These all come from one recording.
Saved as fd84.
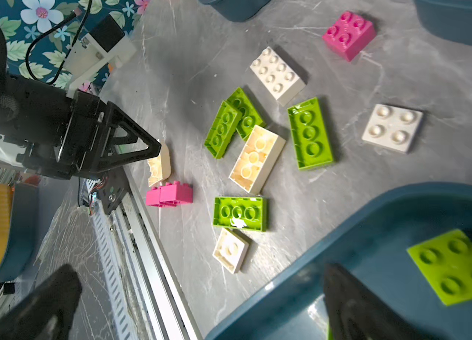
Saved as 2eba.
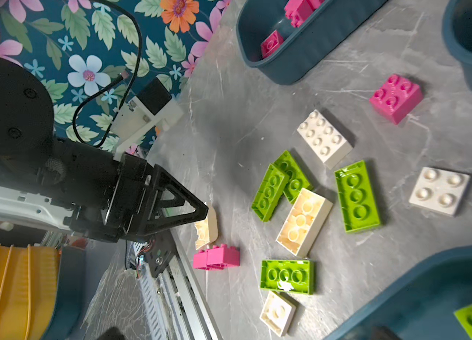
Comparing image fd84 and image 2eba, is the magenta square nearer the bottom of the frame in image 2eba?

Yes

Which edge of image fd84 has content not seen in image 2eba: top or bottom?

Bottom

